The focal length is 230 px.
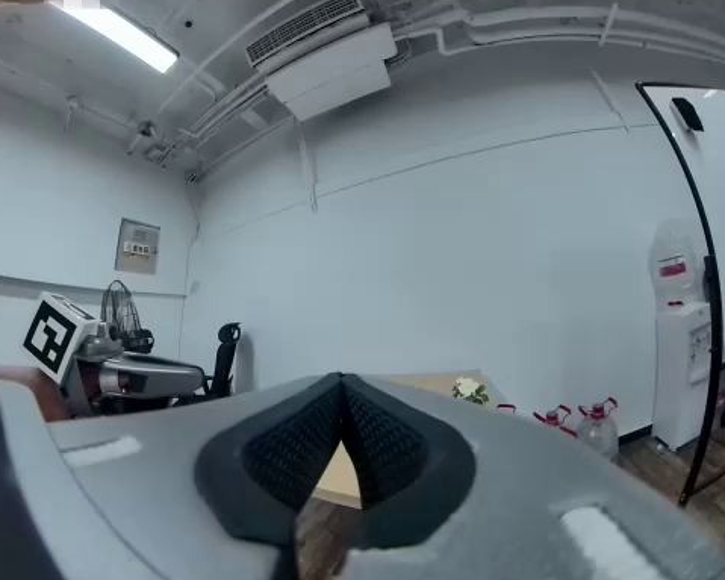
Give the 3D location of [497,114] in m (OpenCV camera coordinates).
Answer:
(0.992, -1.218, 1.246)

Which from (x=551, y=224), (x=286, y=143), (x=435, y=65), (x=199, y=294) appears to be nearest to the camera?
(x=551, y=224)

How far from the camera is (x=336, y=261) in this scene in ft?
5.375

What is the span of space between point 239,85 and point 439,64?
5.636 ft

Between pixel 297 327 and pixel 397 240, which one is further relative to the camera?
pixel 297 327

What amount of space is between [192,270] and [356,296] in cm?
203.5

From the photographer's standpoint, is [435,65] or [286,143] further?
[286,143]

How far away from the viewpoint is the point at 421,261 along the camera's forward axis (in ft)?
4.659

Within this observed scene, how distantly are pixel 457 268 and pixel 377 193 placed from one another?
76.2cm

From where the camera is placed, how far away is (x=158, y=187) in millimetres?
1855

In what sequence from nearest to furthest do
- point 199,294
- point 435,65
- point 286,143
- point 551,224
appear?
point 551,224, point 435,65, point 286,143, point 199,294

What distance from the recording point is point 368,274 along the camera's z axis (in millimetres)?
1544

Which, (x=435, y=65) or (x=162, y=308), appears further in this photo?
(x=162, y=308)

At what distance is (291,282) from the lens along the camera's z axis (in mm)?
1773

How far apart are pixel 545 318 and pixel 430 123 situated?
4.987 ft

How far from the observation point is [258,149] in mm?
2025

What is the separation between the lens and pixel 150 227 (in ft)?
5.956

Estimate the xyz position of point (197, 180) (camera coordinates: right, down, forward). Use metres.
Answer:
(-2.104, -1.368, 2.303)

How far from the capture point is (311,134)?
71.47 inches

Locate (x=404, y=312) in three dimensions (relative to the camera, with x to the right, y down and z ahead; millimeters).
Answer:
(267, 144, 1444)

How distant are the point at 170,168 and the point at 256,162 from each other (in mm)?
1189

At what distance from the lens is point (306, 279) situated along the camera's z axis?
1.723m

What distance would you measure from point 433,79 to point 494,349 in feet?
6.786
